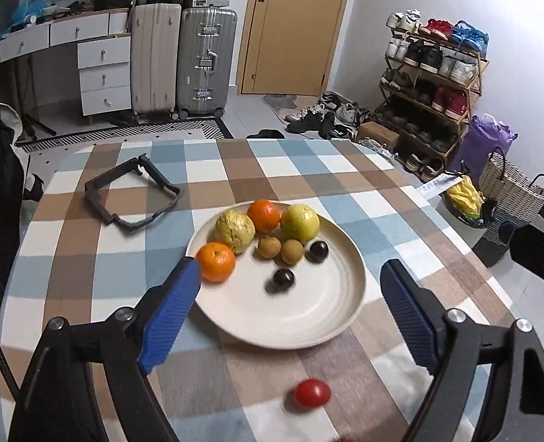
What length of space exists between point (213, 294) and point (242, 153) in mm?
309

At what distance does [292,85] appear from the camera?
2327mm

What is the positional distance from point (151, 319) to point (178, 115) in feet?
5.829

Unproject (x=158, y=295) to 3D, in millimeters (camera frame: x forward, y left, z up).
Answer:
(88, 42, -28)

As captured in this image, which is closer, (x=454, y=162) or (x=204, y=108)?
(x=454, y=162)

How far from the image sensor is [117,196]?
35.2 cm

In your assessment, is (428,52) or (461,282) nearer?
(461,282)

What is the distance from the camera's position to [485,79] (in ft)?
3.498

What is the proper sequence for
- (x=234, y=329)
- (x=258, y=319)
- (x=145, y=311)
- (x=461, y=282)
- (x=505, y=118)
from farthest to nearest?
1. (x=505, y=118)
2. (x=461, y=282)
3. (x=258, y=319)
4. (x=234, y=329)
5. (x=145, y=311)

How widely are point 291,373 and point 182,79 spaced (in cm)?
169.9

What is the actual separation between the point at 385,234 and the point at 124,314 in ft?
1.240

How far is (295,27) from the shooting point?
6.193 feet

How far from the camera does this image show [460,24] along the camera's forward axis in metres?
0.926

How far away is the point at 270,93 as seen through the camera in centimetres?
230.1

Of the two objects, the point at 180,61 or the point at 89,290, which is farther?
the point at 180,61

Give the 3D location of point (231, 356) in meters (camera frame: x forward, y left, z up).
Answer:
(0.224, 0.040, -0.129)

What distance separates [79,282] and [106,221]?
102 mm

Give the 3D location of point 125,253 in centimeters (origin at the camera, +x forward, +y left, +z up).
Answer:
(28.5, 17.8, -4.4)

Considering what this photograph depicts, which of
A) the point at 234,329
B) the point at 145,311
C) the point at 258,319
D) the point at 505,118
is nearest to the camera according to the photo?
the point at 145,311

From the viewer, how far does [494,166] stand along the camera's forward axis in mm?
781

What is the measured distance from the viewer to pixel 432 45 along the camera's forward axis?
1.136 m

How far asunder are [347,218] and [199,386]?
12.35 inches

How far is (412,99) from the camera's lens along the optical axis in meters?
1.378
